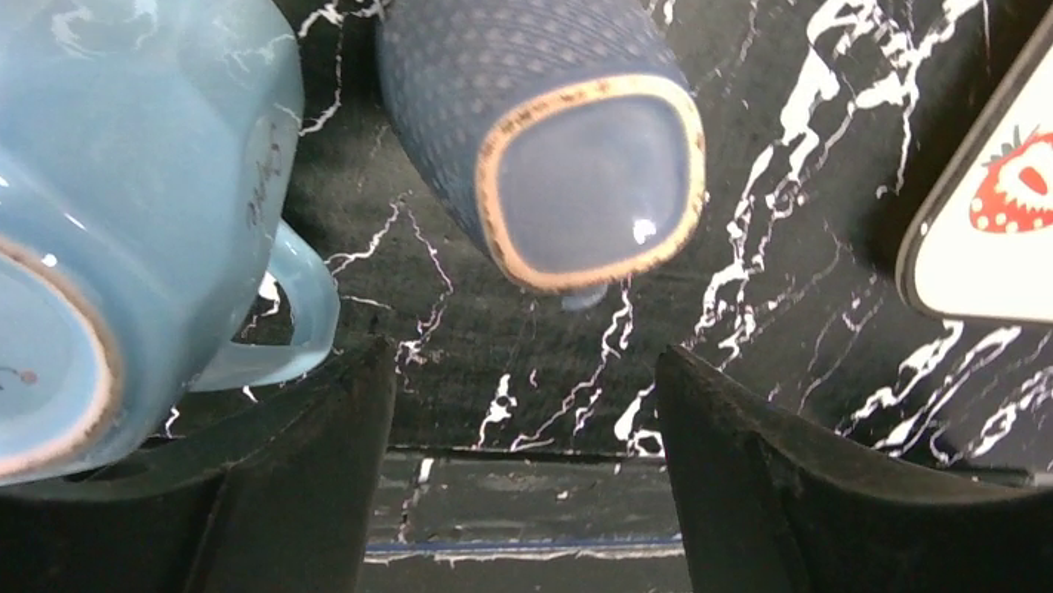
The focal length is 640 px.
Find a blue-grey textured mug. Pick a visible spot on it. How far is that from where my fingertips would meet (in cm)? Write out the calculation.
Where the fingertips would meet: pixel (521, 355), depth ≈ 14.9 cm
Blue-grey textured mug: pixel (545, 117), depth ≈ 10.5 cm
Ahead = object depth - fingertip depth = 10.5 - 14.9 = -4.4 cm
Right of the fingertips ≈ 0.5 cm
Down from the fingertips ≈ -4.4 cm
Straight-line distance = √(ahead² + right² + down²) = √((-4.4)² + 0.5² + (-4.4)²) = 6.2 cm
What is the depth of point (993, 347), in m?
0.33
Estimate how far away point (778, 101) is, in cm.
21.6
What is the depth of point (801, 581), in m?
0.07
